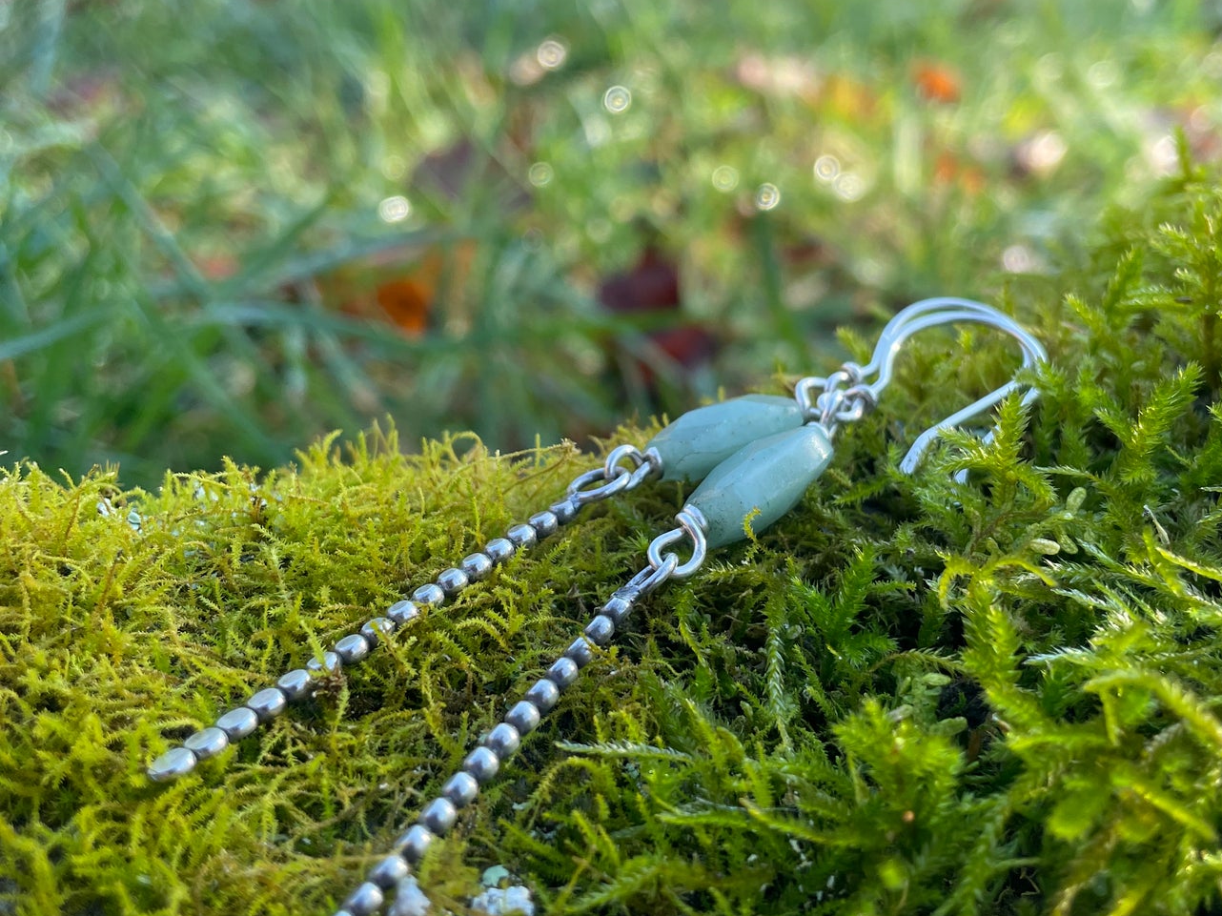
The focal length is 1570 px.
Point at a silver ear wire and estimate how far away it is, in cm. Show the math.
Pixel: (950, 317)
Endpoints: (865, 382), (1032, 335)
Size in the image = √((1032 - 865)² + (382 - 335)²) = 173 px
True size ≈ 1.2 cm
Distance = focal length · true size / size in the image = 1570 · 1.2 / 173 = 10.9 cm
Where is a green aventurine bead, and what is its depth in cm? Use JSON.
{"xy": [723, 433], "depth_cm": 9.8}
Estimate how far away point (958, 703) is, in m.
0.084
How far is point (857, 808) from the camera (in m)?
0.075
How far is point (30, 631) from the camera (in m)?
0.083
